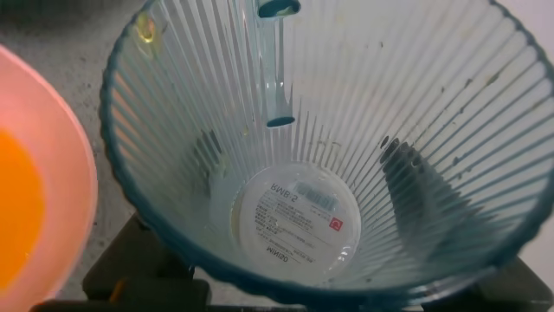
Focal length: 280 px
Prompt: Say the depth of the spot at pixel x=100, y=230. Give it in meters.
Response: Roughly 0.192 meters

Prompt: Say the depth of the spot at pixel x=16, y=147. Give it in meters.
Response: Roughly 0.143 meters

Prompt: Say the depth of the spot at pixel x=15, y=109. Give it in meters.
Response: Roughly 0.136 meters

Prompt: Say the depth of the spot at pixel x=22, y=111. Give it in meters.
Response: Roughly 0.136 meters

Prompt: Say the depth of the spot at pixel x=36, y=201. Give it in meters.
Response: Roughly 0.141 meters

